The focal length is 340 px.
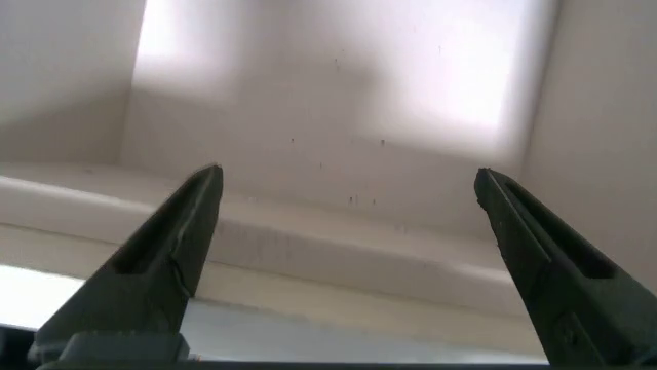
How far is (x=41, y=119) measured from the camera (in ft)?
0.584

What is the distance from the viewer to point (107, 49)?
21.3 cm

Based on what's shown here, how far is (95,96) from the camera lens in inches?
8.22

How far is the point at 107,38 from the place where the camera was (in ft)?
0.698
